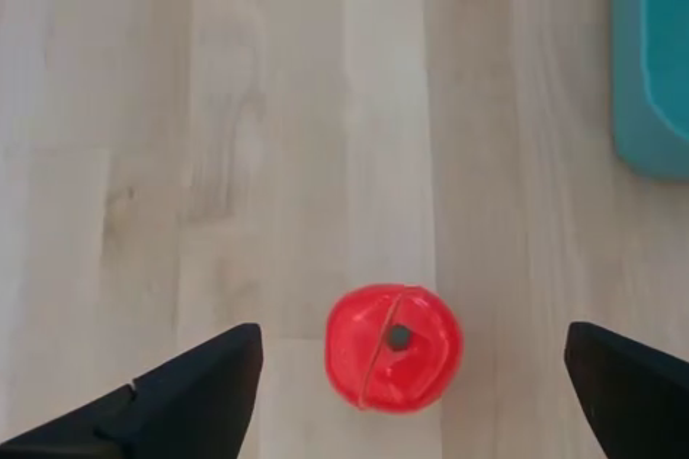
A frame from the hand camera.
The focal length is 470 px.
The red toy fruit at (394, 346) lies roughly 7.9 centimeters from the fingertips.
